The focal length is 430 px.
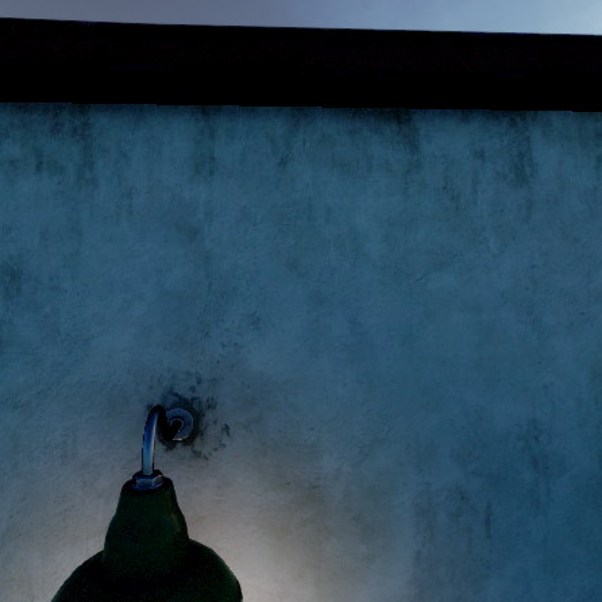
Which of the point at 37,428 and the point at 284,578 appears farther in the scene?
the point at 284,578

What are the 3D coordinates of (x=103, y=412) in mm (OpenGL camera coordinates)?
(-719, -401, -1514)

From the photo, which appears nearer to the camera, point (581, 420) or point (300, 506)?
point (300, 506)

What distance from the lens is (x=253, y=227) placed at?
5.30ft

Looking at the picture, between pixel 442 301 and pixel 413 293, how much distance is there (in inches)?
4.5

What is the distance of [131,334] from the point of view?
1.54 m

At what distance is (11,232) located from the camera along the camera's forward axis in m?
1.49

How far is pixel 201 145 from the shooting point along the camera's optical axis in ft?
5.24

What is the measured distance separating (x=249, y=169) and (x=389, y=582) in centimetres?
161

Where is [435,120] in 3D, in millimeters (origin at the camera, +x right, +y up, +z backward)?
(518, 711, -1732)

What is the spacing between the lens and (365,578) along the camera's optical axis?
1.63 meters

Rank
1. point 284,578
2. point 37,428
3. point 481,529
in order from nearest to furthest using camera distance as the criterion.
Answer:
point 37,428 < point 284,578 < point 481,529

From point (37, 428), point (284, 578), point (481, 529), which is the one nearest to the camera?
point (37, 428)

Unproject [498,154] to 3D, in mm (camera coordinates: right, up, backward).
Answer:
(767, 580, -1763)

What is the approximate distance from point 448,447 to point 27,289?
166 cm

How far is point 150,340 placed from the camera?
1.55m

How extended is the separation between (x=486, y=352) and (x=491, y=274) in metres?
0.30

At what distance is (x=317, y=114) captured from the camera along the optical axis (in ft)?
5.47

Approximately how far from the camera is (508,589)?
170 centimetres

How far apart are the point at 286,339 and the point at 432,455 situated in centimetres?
69

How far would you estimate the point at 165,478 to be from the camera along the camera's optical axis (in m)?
1.09

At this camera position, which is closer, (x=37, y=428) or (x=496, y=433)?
(x=37, y=428)

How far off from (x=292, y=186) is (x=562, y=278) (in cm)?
111
